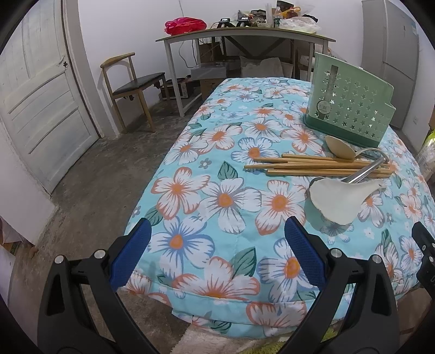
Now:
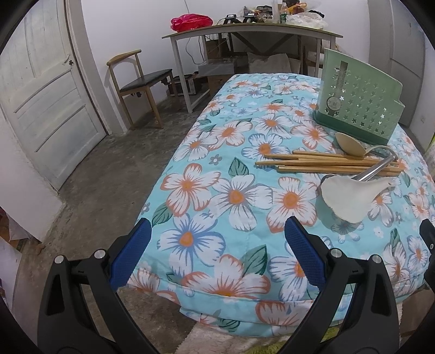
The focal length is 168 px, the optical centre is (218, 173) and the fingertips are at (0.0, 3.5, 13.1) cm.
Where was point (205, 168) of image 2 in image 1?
[195, 171]
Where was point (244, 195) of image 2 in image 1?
[232, 199]
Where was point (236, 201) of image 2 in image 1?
[225, 204]
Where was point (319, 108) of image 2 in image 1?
[309, 112]
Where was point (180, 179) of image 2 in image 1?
[170, 182]
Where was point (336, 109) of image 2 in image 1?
[326, 112]
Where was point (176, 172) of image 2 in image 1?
[166, 175]
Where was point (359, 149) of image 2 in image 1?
[349, 152]
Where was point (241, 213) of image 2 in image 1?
[230, 216]
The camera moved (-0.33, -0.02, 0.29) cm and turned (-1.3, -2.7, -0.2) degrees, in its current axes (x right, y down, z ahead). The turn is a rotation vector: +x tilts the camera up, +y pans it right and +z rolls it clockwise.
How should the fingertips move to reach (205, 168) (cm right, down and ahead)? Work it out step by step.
Same point in image 1: (195, 171)
Lens distortion: small
Without the rotation = (195, 171) rotated by (1.3, 2.7, 0.2) degrees = (203, 167)
Disparity in x = 203 − 205 = -2 px, too small to triangulate
Depth by eye ≈ 21.6 cm
Right of the camera = (x − centre x) × depth / focal length = (205 − 218) × 21.6 / 168 = -1.7 cm
Down from the camera = (y − centre y) × depth / focal length = (168 − 173) × 21.6 / 168 = -0.6 cm
From the fingertips = (right, down, depth) − fingertips = (-1.7, -0.6, 21.6) − (0.0, 3.5, 13.1) = (-1.7, -4.1, 8.5) cm
Between the fingers? no
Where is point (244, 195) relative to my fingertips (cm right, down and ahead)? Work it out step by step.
Same point in image 1: (232, 199)
Lens distortion: small
Without the rotation = (232, 199) rotated by (1.3, 2.7, 0.2) degrees = (240, 195)
Disparity in x = 240 − 244 = -4 px, too small to triangulate
Depth by eye ≈ 17.9 cm
Right of the camera = (x − centre x) × depth / focal length = (244 − 218) × 17.9 / 168 = 2.8 cm
Down from the camera = (y − centre y) × depth / focal length = (195 − 173) × 17.9 / 168 = 2.3 cm
From the fingertips = (right, down, depth) − fingertips = (2.8, 2.3, 17.9) − (0.0, 3.5, 13.1) = (2.8, -1.2, 4.8) cm
Between the fingers? no
